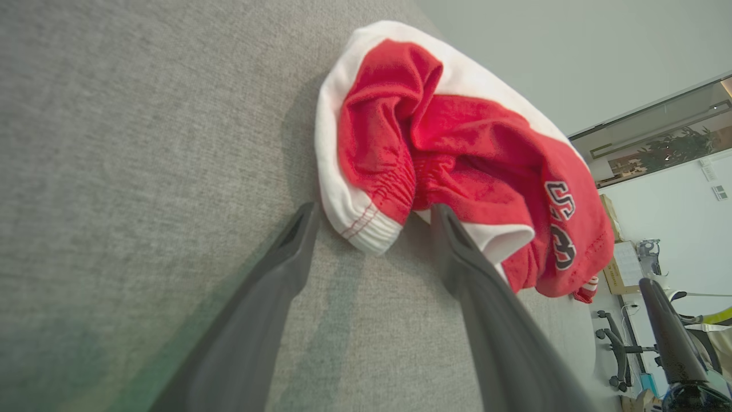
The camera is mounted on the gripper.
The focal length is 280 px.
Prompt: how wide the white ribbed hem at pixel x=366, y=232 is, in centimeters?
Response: around 1.5cm

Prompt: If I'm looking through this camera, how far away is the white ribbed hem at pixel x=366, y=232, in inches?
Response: around 3.9in

